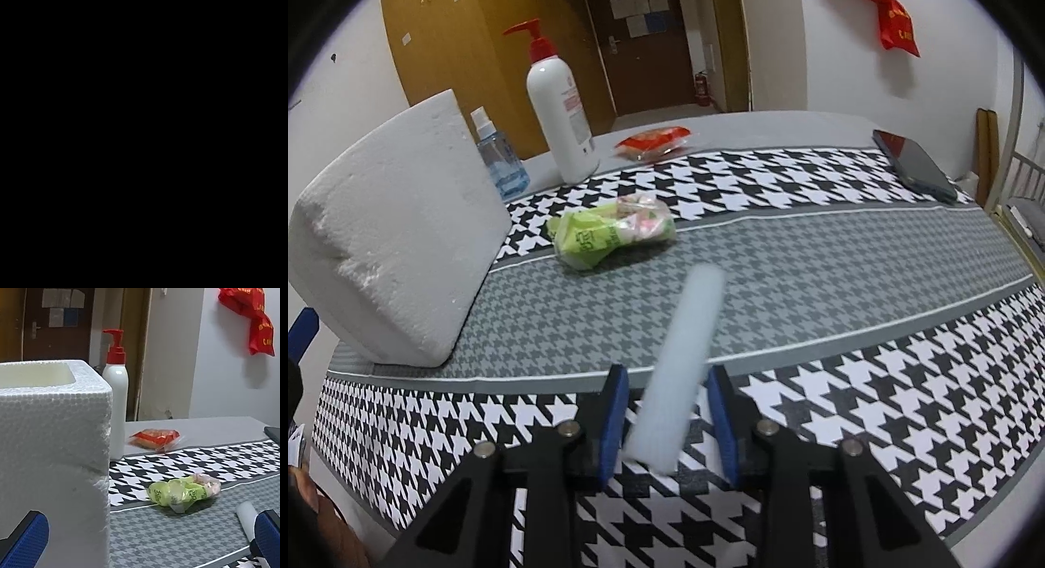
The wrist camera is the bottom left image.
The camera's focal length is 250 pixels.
(1) What's the depth to pixel (27, 315)?
Solution: about 319 cm
(2) How far is pixel (121, 544) from me, looking through this camera?
Solution: about 23 cm
(3) So how far away from us is pixel (226, 384) in this picture?
Solution: about 154 cm
(4) Is pixel (180, 343) more than 95 cm from where the picture was taken?
Solution: yes
(5) Nearer to camera: pixel (272, 343), or pixel (211, 555)?
Solution: pixel (211, 555)
(6) If I'm looking through this camera, how far away is pixel (47, 327)?
Solution: about 337 cm
